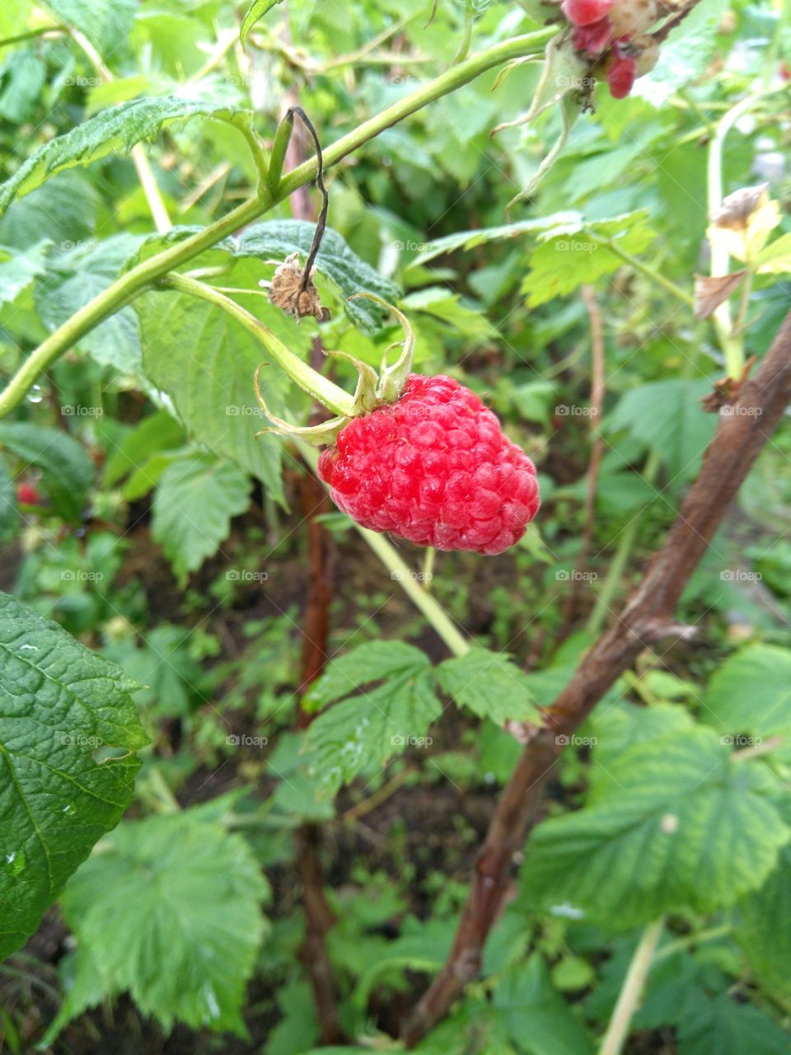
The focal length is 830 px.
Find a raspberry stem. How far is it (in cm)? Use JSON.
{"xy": [271, 346], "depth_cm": 9.1}
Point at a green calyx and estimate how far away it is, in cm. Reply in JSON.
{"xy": [362, 392], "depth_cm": 9.3}
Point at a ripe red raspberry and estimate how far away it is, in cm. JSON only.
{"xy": [432, 471], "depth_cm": 9.2}
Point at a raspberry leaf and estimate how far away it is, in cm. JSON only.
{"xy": [213, 377], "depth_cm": 12.8}
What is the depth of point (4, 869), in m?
0.083
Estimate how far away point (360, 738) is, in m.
0.144
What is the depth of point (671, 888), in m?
0.163
